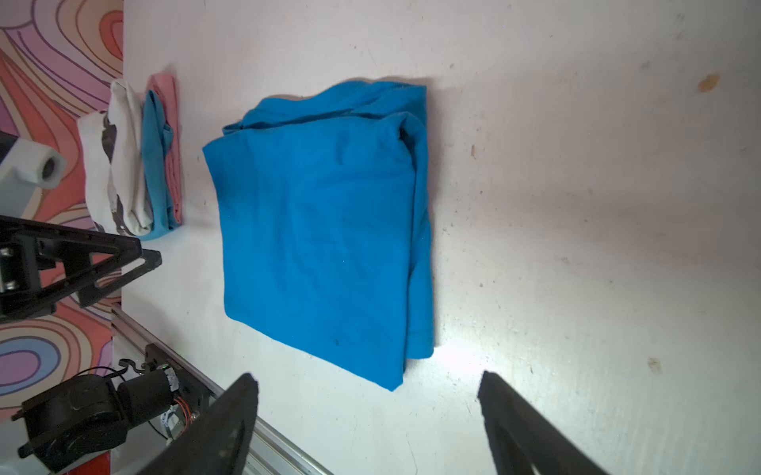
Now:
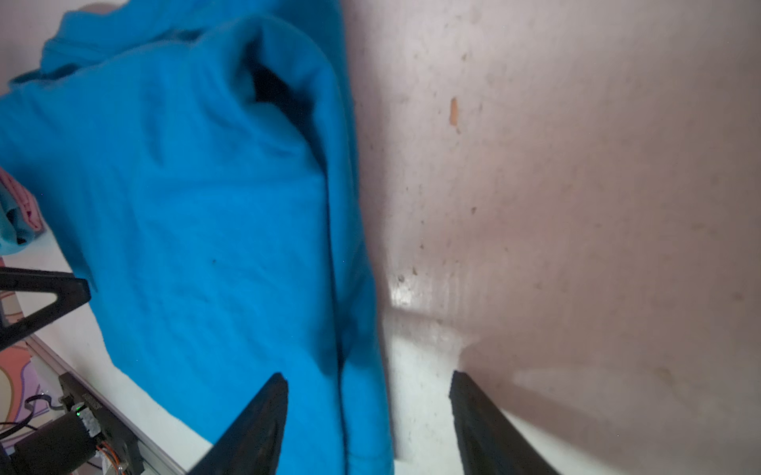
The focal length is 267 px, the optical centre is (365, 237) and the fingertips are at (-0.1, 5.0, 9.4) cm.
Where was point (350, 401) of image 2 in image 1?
[412, 296]
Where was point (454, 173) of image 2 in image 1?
[472, 176]
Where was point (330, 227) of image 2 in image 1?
[415, 195]
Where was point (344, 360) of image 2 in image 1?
[412, 270]
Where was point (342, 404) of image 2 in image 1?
[408, 298]
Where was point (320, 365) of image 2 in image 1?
[401, 270]
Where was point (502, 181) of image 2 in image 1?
[494, 179]
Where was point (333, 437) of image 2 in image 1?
[400, 320]
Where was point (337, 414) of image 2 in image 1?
[404, 304]
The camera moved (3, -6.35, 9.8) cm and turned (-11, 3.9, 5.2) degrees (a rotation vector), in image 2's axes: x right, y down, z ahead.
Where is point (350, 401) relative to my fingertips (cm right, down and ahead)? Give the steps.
Match in image 1: (412, 296)
Lens distortion: small
Without the rotation = (412, 296) rotated by (11, -3.9, -5.2) degrees = (395, 240)
Parallax in y = 240 - 401 = -161 px
Pixels from centre = 240 - 237 = 3 px
Depth = (focal length * move down - pixels from centre * move ahead) / parallax = (267 * (-6.35) - 3 * 9.8) / (-161) = (-1695.45 - 29.4) / (-161) = -1724.85 / (-161) = 10.7 cm
Right of the camera ≈ -0.6 cm
Down from the camera ≈ 6.2 cm
From the fingertips = (right, down, depth) - fingertips = (-0.6, 6.2, 10.7) - (-0.1, 5.0, 9.4) = (-0.5, 1.2, 1.3) cm
Between the fingers? maybe
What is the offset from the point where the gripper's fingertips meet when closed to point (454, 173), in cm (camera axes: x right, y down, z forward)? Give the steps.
Match in image 1: (472, 176)
Lens distortion: small
Without the rotation = (472, 176) rotated by (11, -3.9, -5.2) degrees = (449, 112)
Parallax in y = 112 - 173 = -61 px
Pixels from centre = 112 - 237 = -125 px
Depth = (focal length * move down - pixels from centre * move ahead) / parallax = (267 * (-6.35) - (-125) * 9.8) / (-61) = (-1695.45 - (-1225)) / (-61) = -470.45 / (-61) = 7.7 cm
Right of the camera = (x - centre x) * depth / focal length = (454 - 365) * 7.7 / 267 = 2.6 cm
Down from the camera = (y - centre y) * depth / focal length = (173 - 237) * 7.7 / 267 = -1.8 cm
From the fingertips = (right, down, depth) - fingertips = (2.6, -1.8, 7.7) - (-0.1, 5.0, 9.4) = (2.7, -6.8, -1.7) cm
Between the fingers? no
